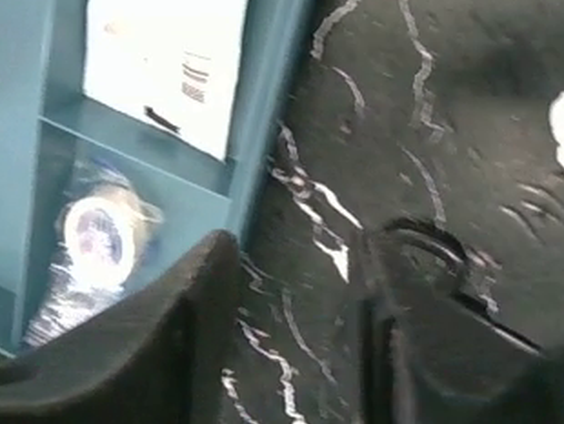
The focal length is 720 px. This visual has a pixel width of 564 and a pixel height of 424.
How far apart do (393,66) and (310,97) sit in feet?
0.10

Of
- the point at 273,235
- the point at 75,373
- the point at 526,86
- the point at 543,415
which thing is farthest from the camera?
the point at 273,235

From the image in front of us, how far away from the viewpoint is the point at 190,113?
239 millimetres

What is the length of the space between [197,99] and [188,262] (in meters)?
0.12

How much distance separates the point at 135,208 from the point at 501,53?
0.14 metres

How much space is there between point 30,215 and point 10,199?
0.04 m

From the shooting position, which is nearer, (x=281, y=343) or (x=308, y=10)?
(x=308, y=10)

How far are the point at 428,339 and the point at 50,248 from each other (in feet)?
0.74

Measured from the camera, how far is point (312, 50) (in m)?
0.22

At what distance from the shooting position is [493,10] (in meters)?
0.20

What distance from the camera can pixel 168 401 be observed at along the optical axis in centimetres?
7.8

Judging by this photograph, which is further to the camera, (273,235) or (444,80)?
(273,235)

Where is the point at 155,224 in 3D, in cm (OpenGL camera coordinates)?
(-4.7, -0.4, -27.3)

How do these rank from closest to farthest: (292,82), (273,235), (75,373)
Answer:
1. (75,373)
2. (292,82)
3. (273,235)

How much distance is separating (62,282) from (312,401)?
0.11m

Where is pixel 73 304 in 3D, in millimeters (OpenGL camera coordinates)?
(-80, -35, -285)

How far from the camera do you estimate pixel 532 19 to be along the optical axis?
19.6cm

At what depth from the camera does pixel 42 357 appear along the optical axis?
0.271 ft

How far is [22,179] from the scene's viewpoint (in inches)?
11.47

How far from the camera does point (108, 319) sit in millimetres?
96

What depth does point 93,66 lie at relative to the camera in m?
0.24

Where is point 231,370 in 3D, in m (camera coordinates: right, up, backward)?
(-0.020, -0.063, -0.294)

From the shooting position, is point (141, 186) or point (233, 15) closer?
point (233, 15)
